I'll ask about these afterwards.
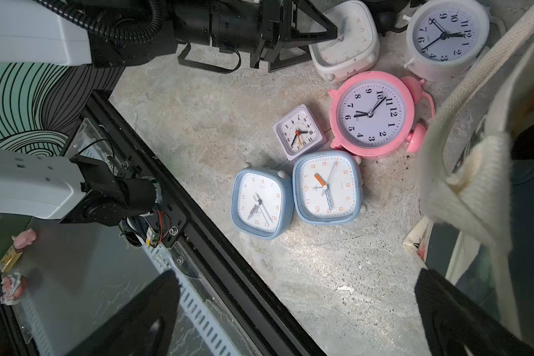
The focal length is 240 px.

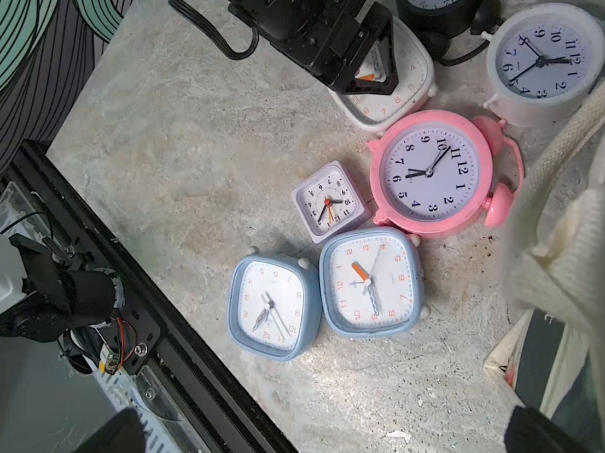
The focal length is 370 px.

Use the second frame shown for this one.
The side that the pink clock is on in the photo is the right.
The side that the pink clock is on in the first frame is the right.
